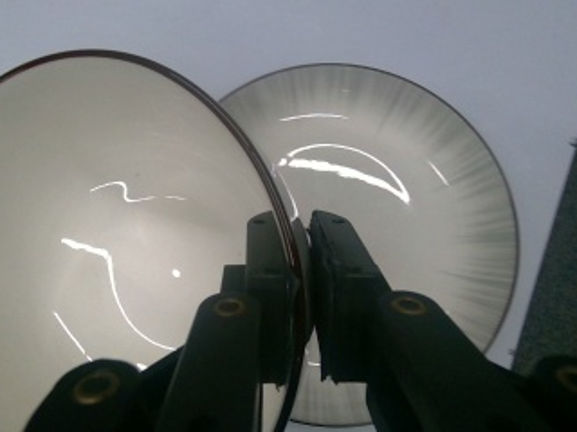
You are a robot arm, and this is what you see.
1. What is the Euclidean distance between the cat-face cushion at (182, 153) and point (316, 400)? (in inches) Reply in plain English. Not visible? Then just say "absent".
absent
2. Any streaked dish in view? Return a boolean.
true
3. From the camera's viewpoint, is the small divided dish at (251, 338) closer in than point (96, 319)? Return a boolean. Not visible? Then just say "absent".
absent
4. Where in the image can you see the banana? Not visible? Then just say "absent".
absent
